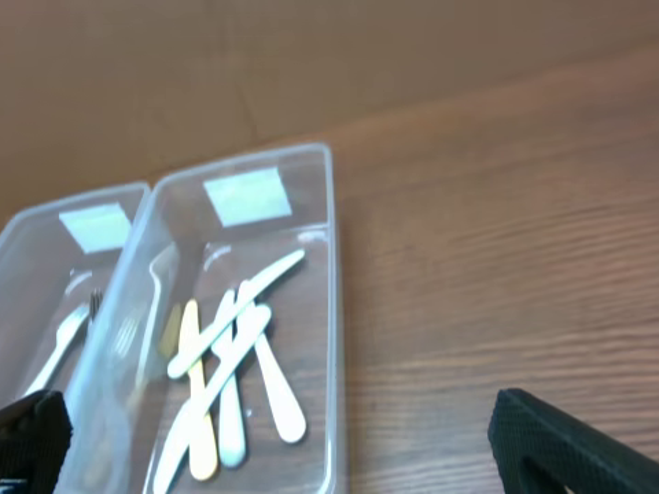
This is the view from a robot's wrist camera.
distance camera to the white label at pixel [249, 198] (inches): 19
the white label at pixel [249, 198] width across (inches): 3
